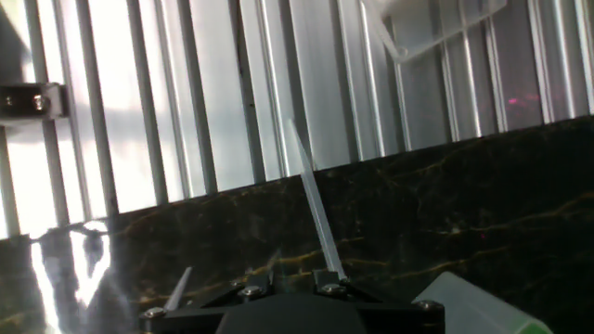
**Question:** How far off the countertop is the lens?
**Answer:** 34.1 cm

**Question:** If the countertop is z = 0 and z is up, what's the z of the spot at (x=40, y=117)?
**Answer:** 1.5 cm

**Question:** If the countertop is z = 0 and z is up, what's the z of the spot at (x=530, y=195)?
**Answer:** 0.0 cm

